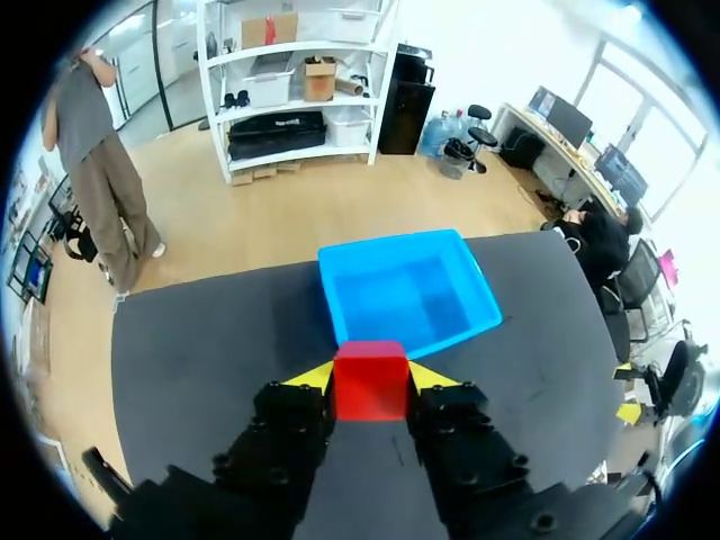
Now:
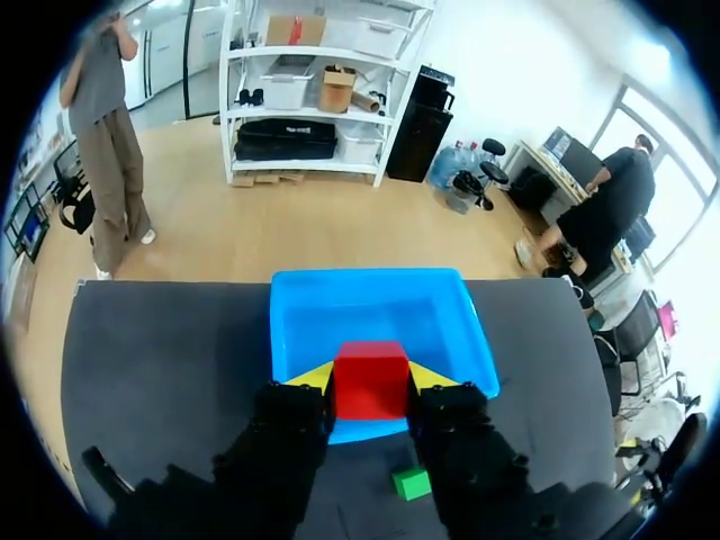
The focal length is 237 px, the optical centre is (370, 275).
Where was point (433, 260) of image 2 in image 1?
[435, 227]
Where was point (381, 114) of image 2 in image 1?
[366, 95]
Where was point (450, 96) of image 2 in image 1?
[430, 69]
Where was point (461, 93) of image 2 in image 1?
[441, 67]
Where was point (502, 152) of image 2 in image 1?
[488, 116]
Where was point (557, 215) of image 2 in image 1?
[549, 171]
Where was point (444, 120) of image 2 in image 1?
[427, 93]
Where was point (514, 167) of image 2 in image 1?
[502, 129]
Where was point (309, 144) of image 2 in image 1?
[301, 134]
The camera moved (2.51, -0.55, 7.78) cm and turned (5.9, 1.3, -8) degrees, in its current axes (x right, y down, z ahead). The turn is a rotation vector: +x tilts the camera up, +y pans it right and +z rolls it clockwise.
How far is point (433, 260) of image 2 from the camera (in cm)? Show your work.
Match in image 1: (435, 227)
Lens distortion: small
Corrected for the turn = (435, 227) rotated by (-5.9, -1.3, 8) degrees = (433, 261)
Parallax in y = 261 − 260 = 1 px, too small to triangulate
Estimated depth ≈ 144.5 cm
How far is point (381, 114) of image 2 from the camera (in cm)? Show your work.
Match in image 1: (366, 95)
Lens distortion: too large to triangulate
Estimated depth ≈ 129.1 cm
